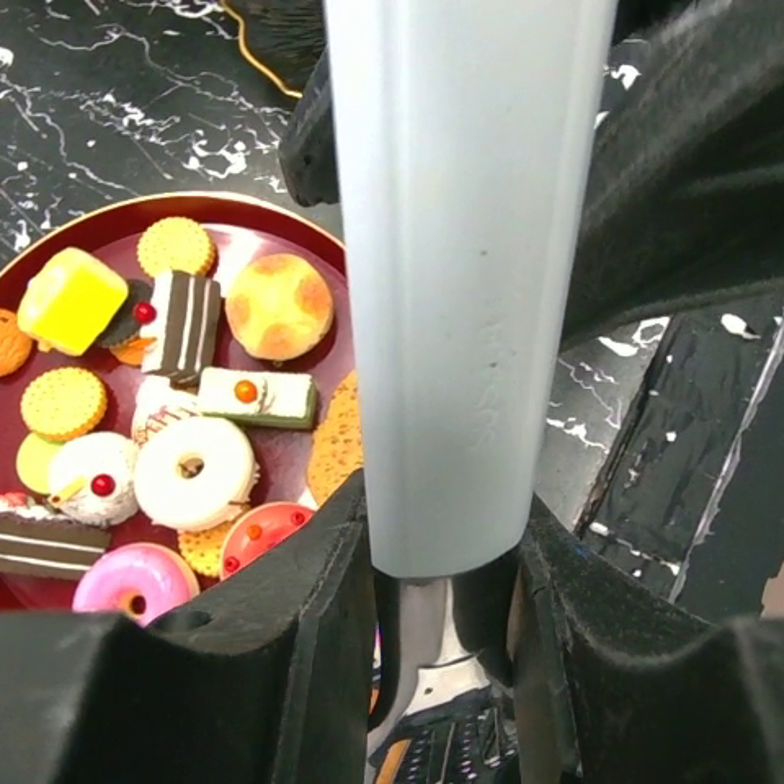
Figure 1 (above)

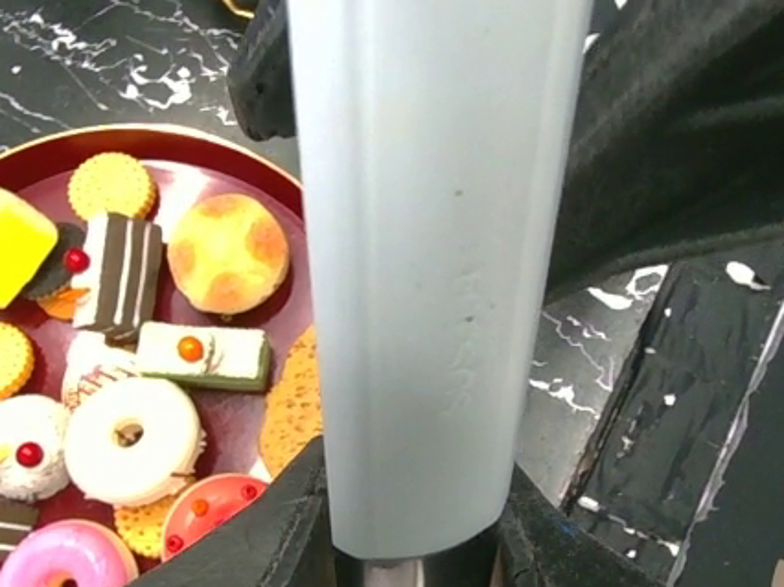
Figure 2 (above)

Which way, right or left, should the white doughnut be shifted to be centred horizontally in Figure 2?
Right.
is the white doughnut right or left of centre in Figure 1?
Left.
